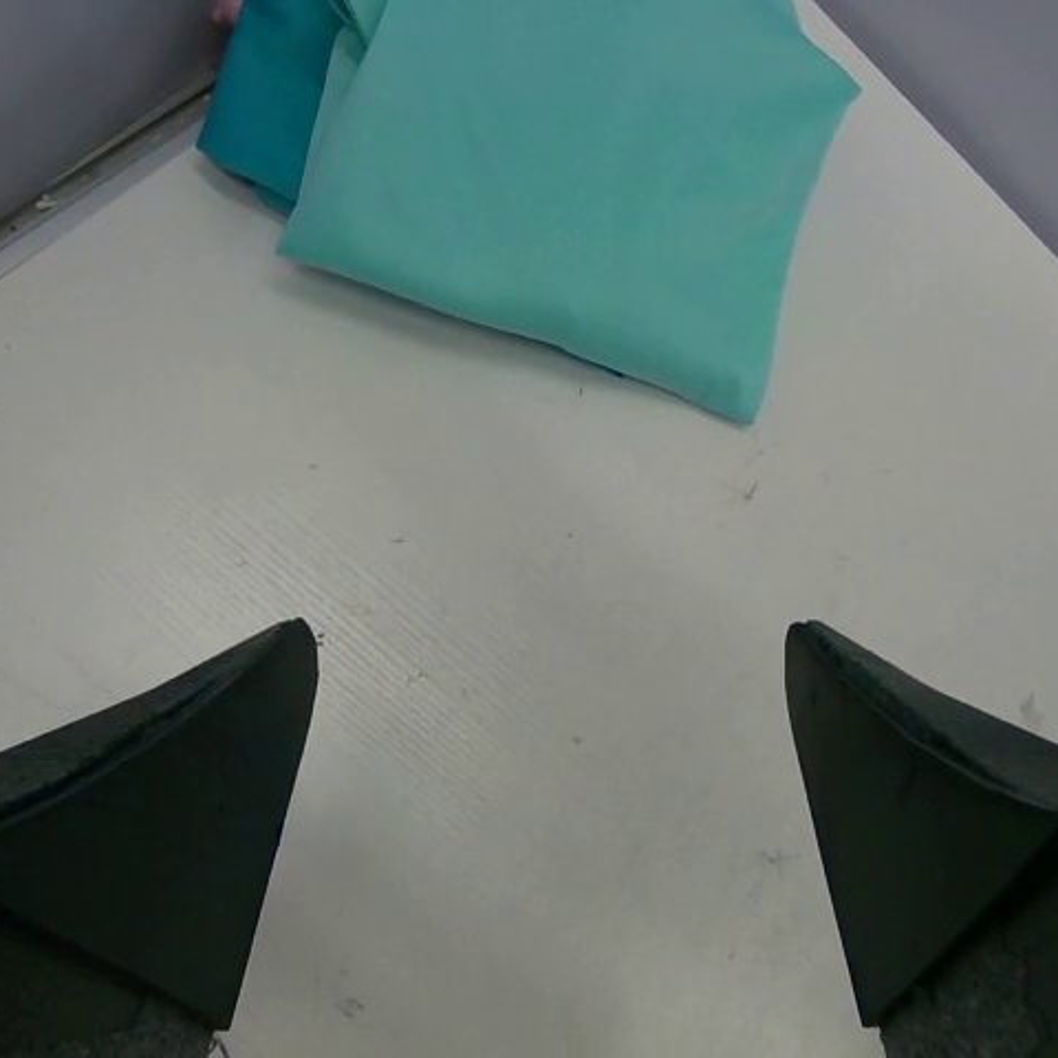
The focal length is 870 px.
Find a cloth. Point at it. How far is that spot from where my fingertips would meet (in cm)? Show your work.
Where the fingertips would meet: pixel (552, 638), depth ≈ 14.9 cm
Cloth: pixel (583, 177), depth ≈ 36.3 cm
Ahead = object depth - fingertip depth = 36.3 - 14.9 = 21.4 cm
Right of the fingertips ≈ 0.5 cm
Down from the fingertips ≈ -16.9 cm
Distance = √(ahead² + right² + down²) = √(21.4² + 0.5² + (-16.9)²) = 27.3 cm
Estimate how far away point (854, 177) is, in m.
0.49
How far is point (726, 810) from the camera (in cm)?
38.2
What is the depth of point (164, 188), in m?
0.36
